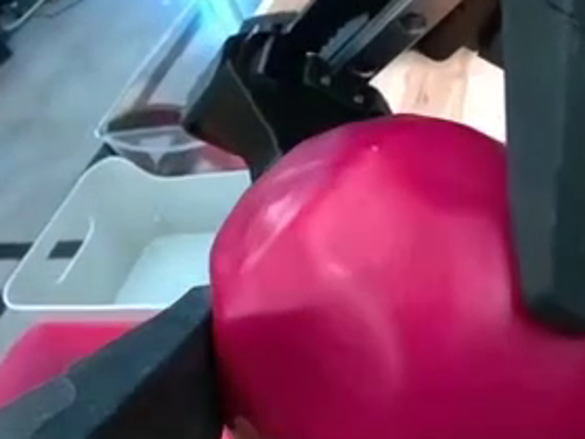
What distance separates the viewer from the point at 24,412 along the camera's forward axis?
0.07 metres

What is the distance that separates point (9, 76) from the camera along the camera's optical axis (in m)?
3.48

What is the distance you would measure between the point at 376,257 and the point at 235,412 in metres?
0.03

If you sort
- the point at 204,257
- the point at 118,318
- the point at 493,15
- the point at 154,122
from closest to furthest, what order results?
the point at 493,15, the point at 118,318, the point at 204,257, the point at 154,122

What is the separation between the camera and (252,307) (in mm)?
86

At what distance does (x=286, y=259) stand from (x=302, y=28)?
97 mm

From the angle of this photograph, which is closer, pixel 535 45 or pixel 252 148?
pixel 535 45

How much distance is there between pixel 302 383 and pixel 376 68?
102 mm

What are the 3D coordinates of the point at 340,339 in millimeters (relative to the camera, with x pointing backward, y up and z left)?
(-80, -14, -6)

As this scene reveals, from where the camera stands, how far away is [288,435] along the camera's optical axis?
8.6 cm

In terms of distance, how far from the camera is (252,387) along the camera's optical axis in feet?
0.29

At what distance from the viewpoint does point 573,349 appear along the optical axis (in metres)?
0.08

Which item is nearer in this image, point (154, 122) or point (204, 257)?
point (204, 257)

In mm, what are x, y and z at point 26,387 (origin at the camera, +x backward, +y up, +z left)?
(-423, -100, 157)

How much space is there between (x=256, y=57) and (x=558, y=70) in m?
0.10

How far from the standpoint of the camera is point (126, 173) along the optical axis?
0.51m

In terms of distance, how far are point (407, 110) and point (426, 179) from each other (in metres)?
0.49

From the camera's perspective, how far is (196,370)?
90mm

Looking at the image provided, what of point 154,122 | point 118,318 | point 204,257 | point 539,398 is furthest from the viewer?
point 154,122

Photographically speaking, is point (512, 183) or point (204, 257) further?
point (204, 257)

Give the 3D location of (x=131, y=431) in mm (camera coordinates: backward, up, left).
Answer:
(-73, -22, 17)

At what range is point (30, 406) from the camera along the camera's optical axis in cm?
7.1
